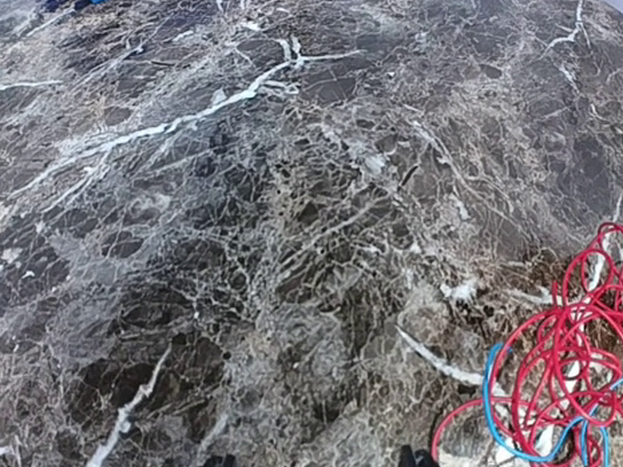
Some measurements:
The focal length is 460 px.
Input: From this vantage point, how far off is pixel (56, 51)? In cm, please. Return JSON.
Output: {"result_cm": 26.1}
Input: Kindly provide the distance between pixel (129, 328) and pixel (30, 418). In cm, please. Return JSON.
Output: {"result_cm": 5.9}
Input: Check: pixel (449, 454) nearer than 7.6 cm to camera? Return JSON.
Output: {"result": false}
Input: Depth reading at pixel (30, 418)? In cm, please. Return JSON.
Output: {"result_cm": 15.2}
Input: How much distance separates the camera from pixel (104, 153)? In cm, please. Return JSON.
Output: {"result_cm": 22.1}
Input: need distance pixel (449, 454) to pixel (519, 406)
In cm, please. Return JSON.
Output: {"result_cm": 4.0}
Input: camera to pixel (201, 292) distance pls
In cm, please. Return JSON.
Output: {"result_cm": 19.0}
